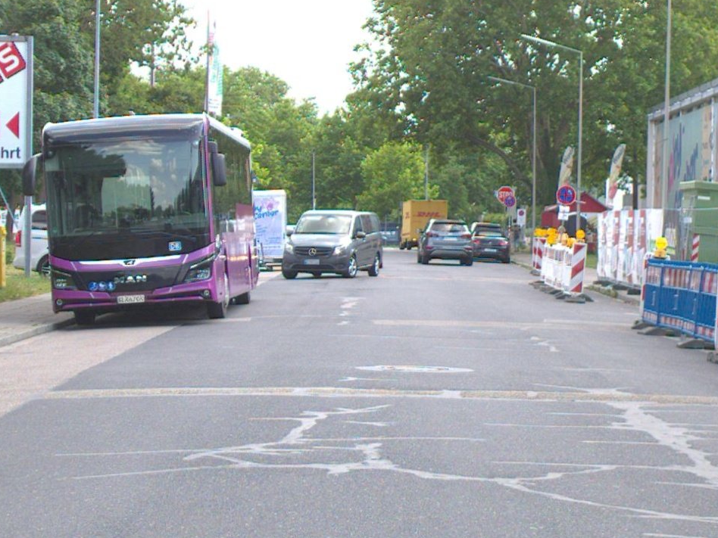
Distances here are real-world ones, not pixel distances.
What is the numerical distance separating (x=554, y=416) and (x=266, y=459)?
13.7ft

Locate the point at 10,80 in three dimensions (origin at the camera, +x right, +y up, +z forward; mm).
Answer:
(-7811, 4208, 58203)

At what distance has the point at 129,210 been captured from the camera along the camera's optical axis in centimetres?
4170

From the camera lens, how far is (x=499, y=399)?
21.6 meters

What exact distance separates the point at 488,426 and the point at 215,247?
20502 mm

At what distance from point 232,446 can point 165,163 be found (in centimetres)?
2368

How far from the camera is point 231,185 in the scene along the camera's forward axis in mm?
39320

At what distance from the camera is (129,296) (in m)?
39.1

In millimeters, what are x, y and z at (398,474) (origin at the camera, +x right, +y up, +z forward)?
(235, -1217, 15458)

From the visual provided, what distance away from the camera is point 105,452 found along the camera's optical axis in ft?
55.3

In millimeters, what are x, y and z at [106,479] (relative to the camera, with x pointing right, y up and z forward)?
(-1470, -1217, 15115)

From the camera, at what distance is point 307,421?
1925cm

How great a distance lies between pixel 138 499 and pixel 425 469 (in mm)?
2318

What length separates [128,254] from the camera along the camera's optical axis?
128ft

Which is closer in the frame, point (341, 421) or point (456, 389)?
point (341, 421)

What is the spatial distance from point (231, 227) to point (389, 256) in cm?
3176

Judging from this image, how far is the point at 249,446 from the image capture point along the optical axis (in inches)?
678

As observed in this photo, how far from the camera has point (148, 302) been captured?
131ft

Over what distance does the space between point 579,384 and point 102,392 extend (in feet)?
14.9
